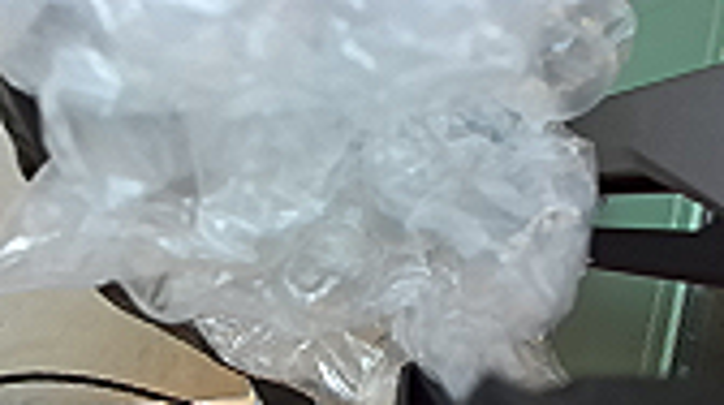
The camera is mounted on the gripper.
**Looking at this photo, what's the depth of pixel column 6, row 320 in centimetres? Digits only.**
58.5

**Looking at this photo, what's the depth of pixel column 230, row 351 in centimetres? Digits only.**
15.5

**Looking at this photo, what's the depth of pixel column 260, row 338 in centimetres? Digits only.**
15.3

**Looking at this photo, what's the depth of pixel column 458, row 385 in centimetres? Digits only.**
10.8

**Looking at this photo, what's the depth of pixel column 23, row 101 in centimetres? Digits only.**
13.7

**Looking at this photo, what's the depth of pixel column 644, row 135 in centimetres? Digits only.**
14.8

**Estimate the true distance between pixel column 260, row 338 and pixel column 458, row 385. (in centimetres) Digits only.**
8.0

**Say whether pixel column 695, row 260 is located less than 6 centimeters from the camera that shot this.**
nope

